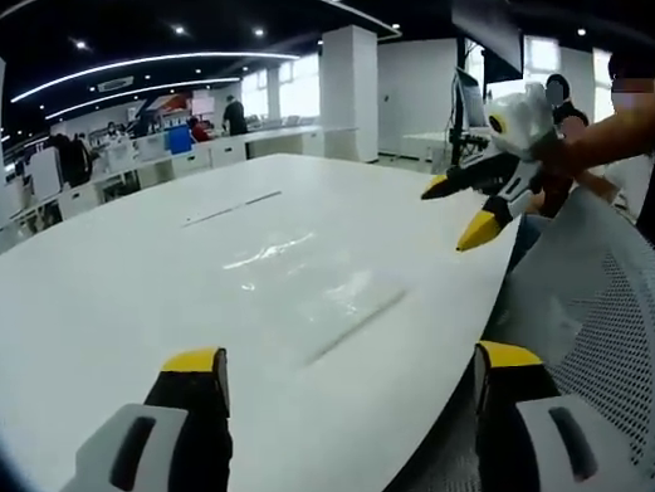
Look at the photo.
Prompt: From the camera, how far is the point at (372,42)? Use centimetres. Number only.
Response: 343.7

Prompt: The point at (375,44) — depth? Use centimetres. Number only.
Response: 349.2

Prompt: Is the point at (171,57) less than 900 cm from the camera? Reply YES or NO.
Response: YES.

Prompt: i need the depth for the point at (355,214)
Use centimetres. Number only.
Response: 55.3

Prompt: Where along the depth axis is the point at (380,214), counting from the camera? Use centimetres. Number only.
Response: 54.7

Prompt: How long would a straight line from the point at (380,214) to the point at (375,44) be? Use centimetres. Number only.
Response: 445.4

